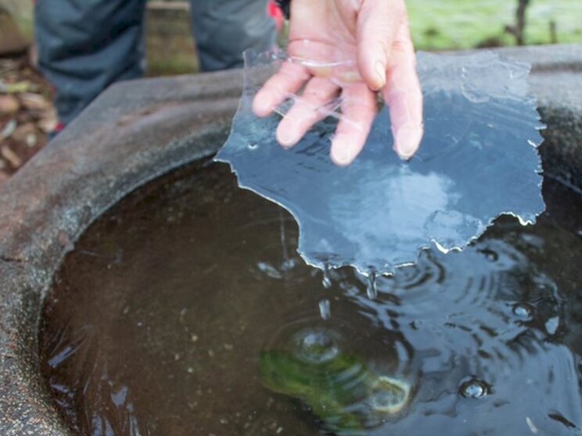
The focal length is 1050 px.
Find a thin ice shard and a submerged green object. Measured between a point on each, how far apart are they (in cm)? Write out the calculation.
Thin ice shard: at (392, 188), depth: about 69.6 cm
Submerged green object: at (335, 388), depth: about 69.2 cm
Offset across the image: about 13.7 cm
Depth offset = 69.6 - 69.2 = 0.4 cm
Total distance = sqrt(offset across the image^2 + depth offset^2) = sqrt(13.7^2 + 0.4^2) = 13.7 cm
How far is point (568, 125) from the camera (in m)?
0.826
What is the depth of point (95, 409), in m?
0.670
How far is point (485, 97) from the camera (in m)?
0.782
